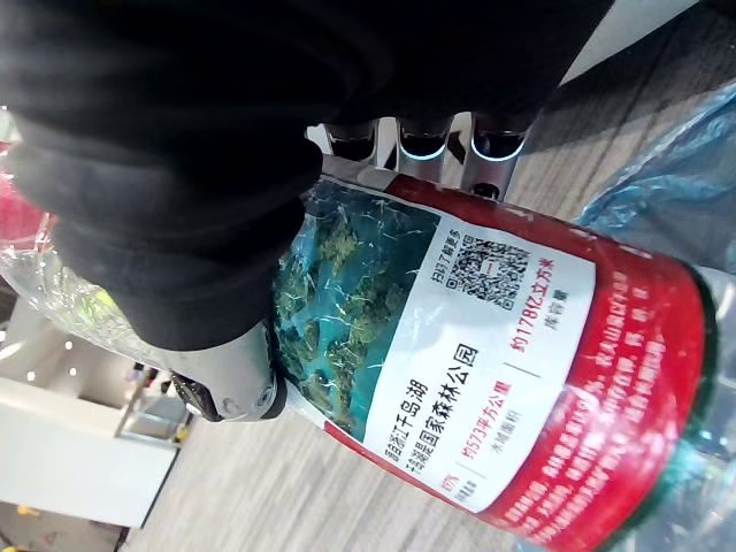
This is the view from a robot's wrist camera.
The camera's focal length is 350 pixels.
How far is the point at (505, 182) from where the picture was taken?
14 centimetres.
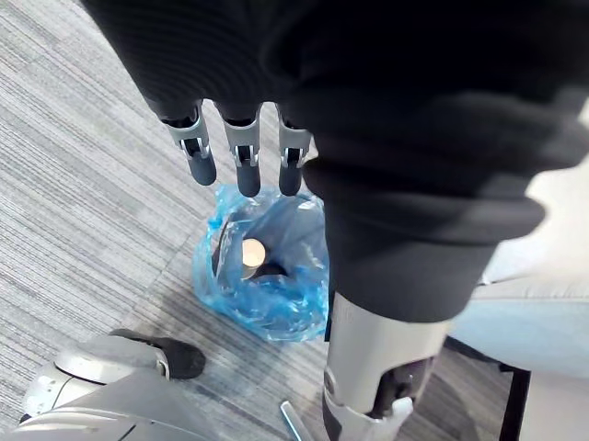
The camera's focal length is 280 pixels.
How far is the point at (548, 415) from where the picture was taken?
81 centimetres.
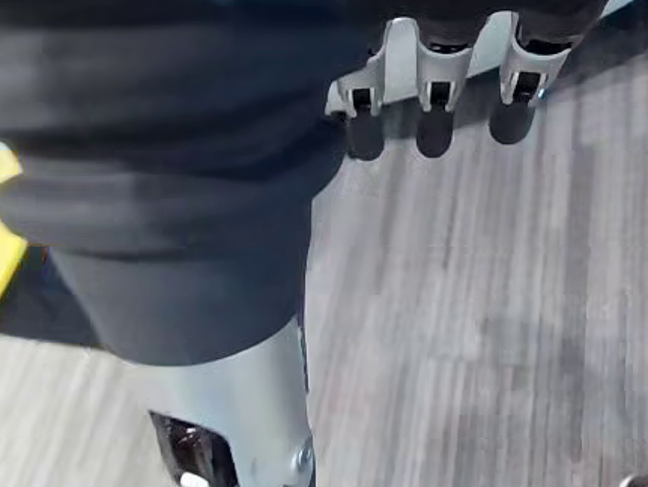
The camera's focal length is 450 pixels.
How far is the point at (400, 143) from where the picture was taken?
96 centimetres.
